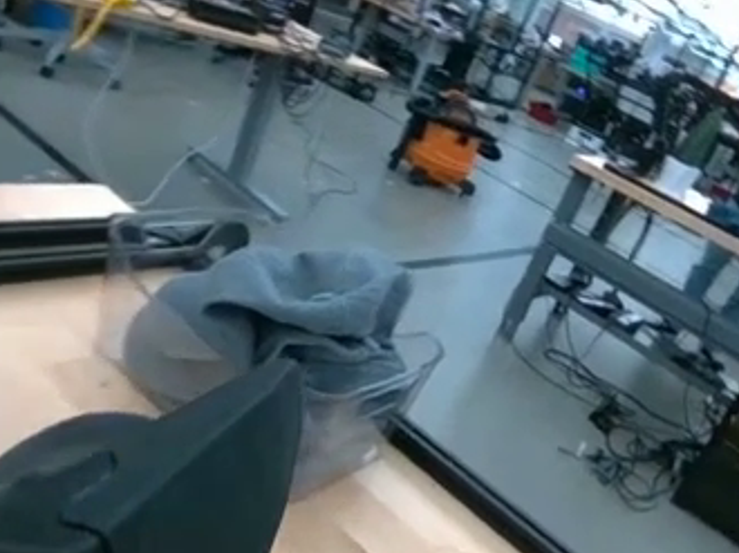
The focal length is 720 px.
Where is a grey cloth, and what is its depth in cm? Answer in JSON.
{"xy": [307, 305], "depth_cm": 47.0}
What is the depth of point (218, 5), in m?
2.618
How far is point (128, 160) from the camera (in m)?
3.095
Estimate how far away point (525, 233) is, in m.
4.584
